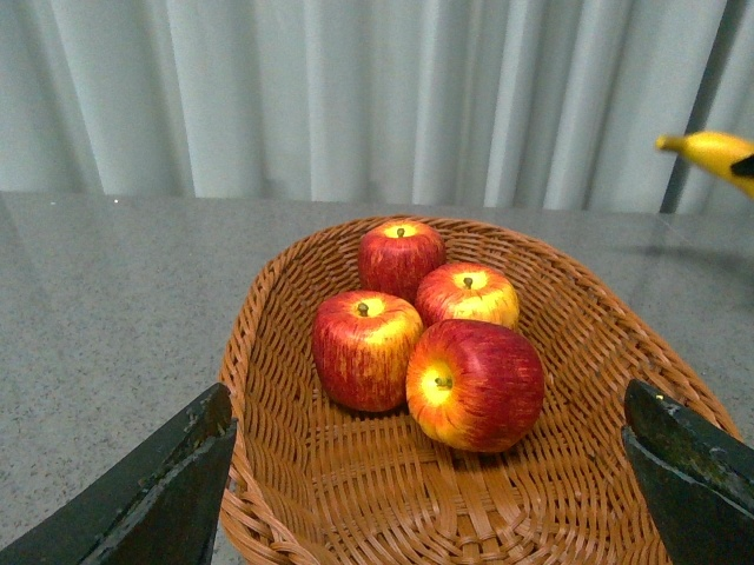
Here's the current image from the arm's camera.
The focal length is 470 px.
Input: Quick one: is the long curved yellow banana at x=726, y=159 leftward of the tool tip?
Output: nope
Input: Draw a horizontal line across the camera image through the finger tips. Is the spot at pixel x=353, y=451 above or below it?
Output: below
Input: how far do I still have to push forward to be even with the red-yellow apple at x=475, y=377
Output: 3.7 inches
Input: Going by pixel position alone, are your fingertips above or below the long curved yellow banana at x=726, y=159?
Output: below
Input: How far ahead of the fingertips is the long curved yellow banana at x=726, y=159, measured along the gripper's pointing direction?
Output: 11.6 inches
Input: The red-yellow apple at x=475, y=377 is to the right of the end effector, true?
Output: yep
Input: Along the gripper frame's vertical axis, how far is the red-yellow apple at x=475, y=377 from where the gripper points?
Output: down: 3.0 inches
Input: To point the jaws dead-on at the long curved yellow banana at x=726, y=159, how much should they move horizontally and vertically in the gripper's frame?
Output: right: 10.6 inches; down: 1.0 inches
